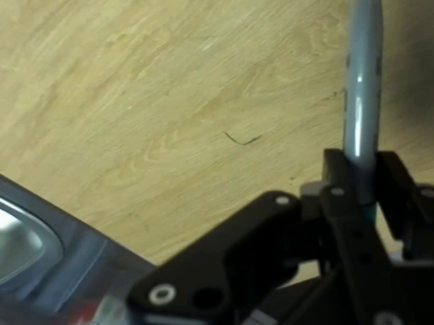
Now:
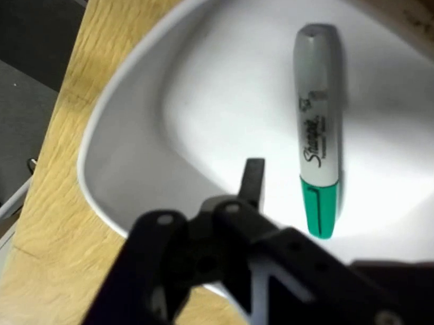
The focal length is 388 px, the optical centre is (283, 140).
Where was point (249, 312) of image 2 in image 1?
on the gripper
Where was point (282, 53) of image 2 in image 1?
out of view
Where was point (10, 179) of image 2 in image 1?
out of view
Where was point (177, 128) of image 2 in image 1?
out of view
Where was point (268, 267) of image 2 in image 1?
on the gripper
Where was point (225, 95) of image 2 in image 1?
out of view
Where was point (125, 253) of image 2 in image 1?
on the gripper
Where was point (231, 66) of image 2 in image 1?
out of view
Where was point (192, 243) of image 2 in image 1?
on the gripper
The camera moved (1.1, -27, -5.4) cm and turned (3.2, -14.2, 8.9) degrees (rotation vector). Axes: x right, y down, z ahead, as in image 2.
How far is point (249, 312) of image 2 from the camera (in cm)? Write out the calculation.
In image 1: it moves with the camera, so can't triangulate
Estimated depth ≈ 10.4 cm
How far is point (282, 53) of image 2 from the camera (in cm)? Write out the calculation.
In image 1: out of view, so can't triangulate
Estimated depth ≈ 18.3 cm
